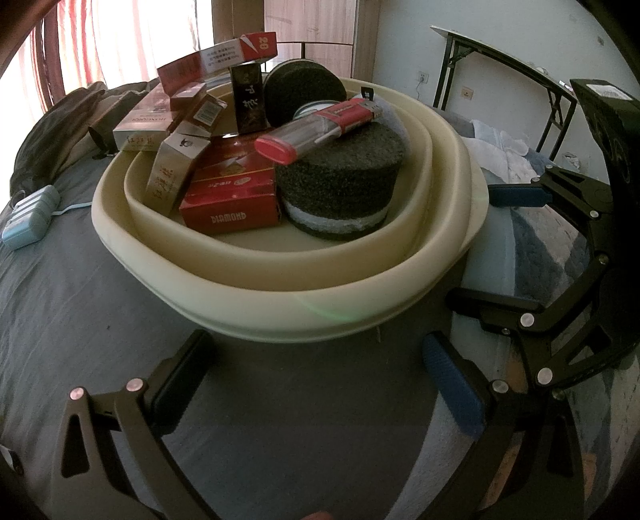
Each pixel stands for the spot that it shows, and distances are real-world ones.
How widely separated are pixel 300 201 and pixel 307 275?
44mm

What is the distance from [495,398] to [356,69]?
1.566 metres

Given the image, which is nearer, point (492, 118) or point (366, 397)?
point (366, 397)

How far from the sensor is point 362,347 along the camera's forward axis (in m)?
0.124

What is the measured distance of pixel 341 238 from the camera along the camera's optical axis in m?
0.133

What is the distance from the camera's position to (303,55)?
1.079 meters

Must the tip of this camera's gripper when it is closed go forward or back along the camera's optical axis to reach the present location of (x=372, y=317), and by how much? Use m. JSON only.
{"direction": "back", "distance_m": 0.046}

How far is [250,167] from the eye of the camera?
0.140 meters

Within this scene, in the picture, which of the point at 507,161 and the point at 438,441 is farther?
the point at 507,161

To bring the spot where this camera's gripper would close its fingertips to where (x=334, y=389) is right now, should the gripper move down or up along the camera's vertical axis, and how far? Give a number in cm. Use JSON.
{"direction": "down", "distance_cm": 2.6}

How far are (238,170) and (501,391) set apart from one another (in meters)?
0.173

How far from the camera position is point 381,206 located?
4.86 inches

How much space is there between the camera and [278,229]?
13.9 cm

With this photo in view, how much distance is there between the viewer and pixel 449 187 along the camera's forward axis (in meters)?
0.124

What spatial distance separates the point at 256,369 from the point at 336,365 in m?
0.041

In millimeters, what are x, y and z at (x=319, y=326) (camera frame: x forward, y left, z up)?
(79, -2, -20)

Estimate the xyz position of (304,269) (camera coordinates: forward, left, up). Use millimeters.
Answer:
(94, 4, -1)

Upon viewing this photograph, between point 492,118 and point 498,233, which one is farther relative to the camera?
point 492,118

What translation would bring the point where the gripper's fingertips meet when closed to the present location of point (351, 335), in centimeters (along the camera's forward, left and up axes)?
(-0.3, -2.0, -0.2)

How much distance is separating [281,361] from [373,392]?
0.050 metres

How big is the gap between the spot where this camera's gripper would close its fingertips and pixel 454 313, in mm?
86

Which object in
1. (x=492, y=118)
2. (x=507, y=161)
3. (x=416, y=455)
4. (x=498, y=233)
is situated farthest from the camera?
(x=492, y=118)

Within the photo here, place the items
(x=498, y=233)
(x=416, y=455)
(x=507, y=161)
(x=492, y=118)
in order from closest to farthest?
(x=416, y=455), (x=498, y=233), (x=507, y=161), (x=492, y=118)

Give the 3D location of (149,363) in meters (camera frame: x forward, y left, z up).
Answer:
(0.112, 0.096, -0.057)

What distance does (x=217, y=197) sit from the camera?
0.124 m

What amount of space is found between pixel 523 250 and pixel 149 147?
0.296m

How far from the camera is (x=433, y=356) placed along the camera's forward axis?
104 mm
